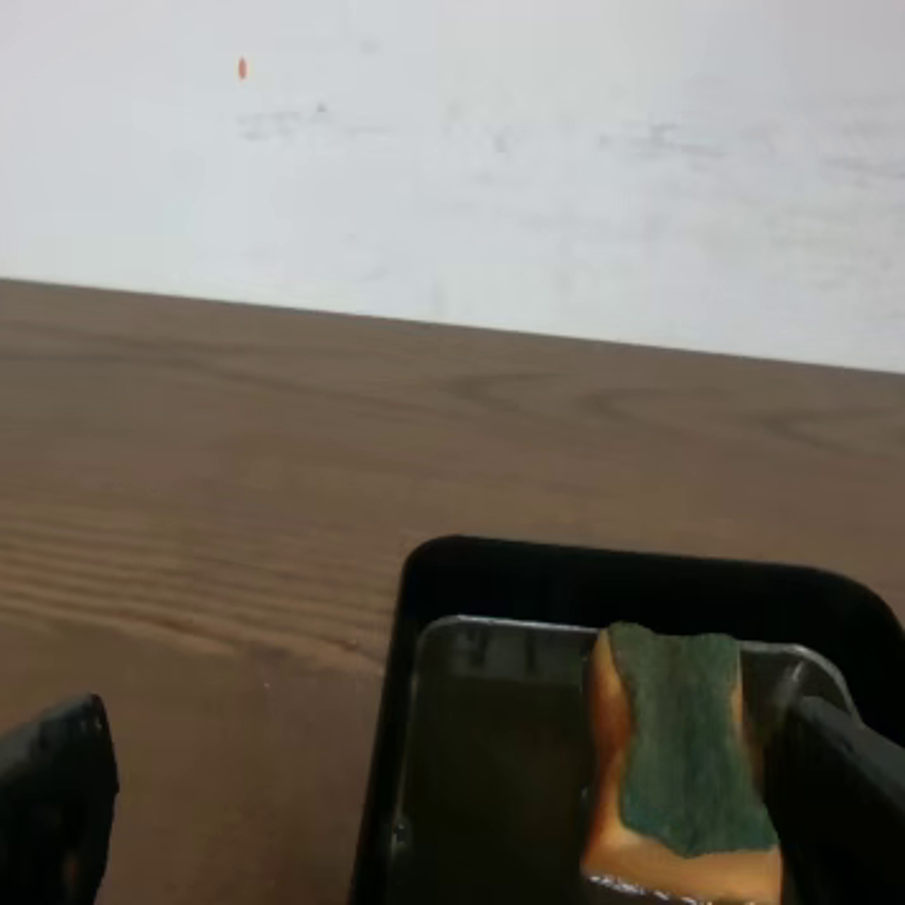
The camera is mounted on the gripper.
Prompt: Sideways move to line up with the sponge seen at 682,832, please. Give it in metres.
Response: 0.070 m right

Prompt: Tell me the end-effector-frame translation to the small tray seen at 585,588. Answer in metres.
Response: 0.057 m right; 0.124 m down; 0.203 m forward

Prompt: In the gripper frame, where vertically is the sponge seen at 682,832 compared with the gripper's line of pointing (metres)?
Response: 0.132 m down

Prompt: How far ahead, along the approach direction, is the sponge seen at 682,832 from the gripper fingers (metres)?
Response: 0.094 m

